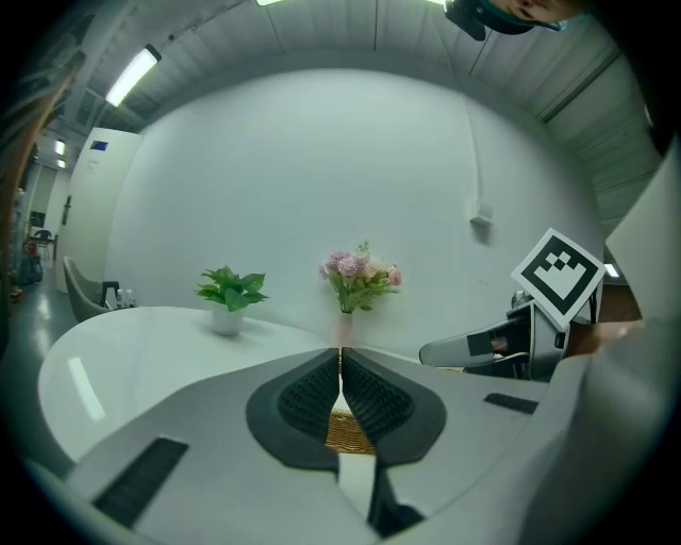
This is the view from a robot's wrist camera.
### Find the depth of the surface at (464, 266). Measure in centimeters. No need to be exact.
The depth is 54 centimeters.

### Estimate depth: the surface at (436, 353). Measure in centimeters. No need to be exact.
15 centimeters.

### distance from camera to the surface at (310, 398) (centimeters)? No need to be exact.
It's roughly 7 centimeters from the lens.

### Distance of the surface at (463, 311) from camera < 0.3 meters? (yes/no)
No

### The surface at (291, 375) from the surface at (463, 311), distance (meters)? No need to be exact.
Roughly 0.71 meters in a straight line.

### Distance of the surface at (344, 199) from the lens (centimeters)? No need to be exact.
I'd estimate 57 centimeters.

